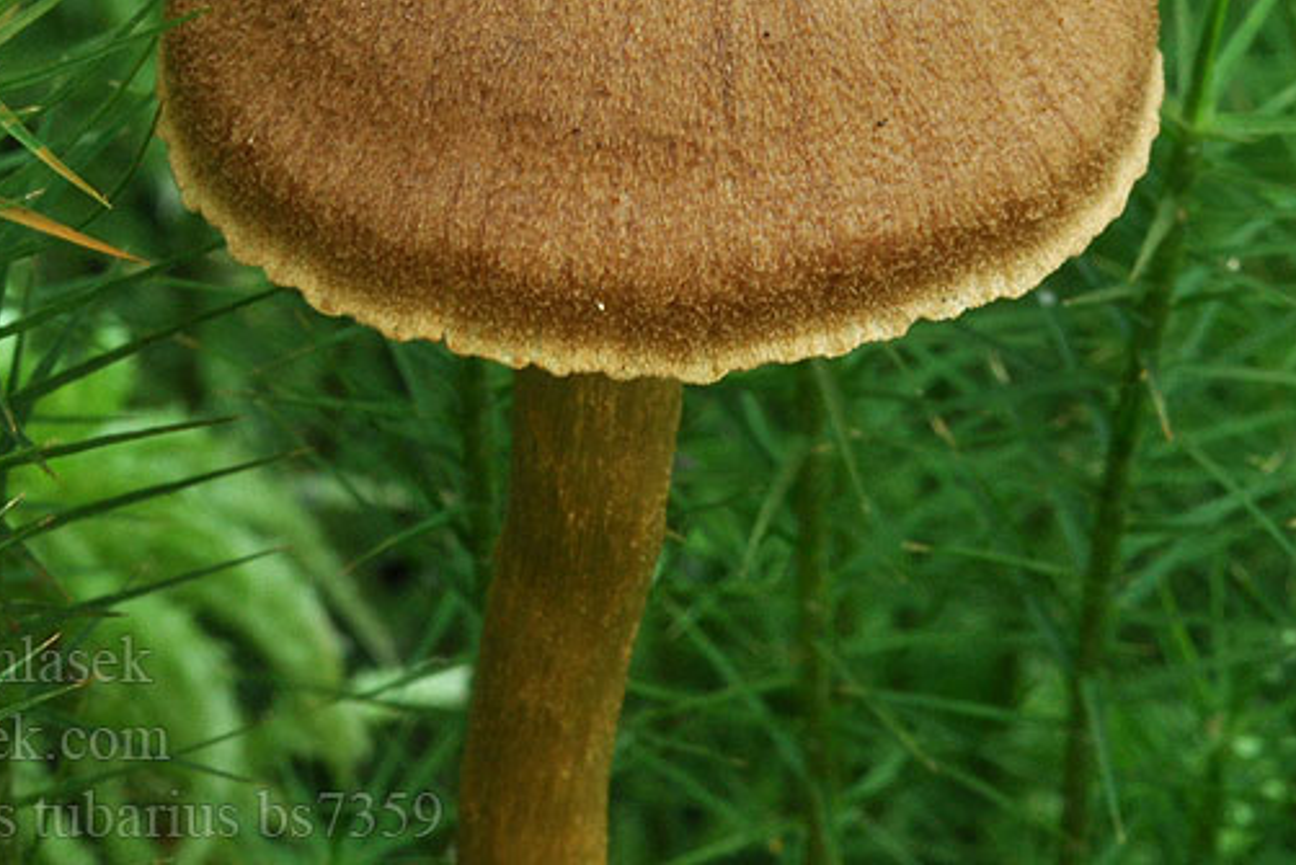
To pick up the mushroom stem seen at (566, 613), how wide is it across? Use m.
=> approximately 0.004 m
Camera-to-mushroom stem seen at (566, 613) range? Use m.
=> approximately 0.089 m
